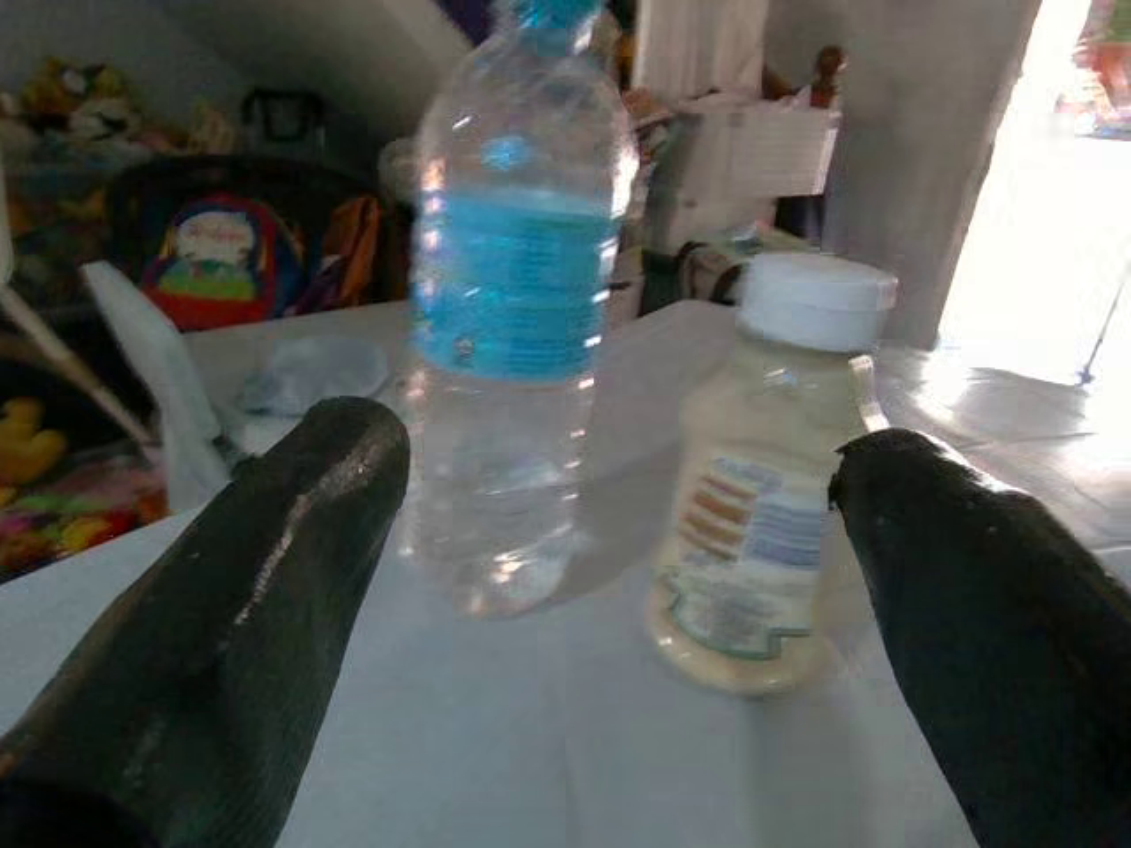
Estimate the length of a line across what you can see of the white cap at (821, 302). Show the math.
Real size: about 3.8 cm
Endpoints: (743, 284), (884, 317)
Apparent size = sqrt((884 - 743)^2 + (317 - 284)^2) = 145 px
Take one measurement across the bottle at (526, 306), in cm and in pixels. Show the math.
Real size: about 5.8 cm
Endpoints: (414, 301), (603, 311)
Apparent size = sqrt((603 - 414)^2 + (311 - 301)^2) = 189 px
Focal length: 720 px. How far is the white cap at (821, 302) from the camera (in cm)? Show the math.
Depth = focal length * real size / apparent size = 720 * 3.8 / 145 = 18.9 cm
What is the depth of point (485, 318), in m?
0.208
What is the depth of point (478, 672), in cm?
22.3
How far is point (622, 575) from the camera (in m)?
0.277
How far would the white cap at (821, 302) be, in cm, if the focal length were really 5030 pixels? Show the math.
Depth = focal length * real size / apparent size = 5030 * 3.8 / 145 = 131.8 cm
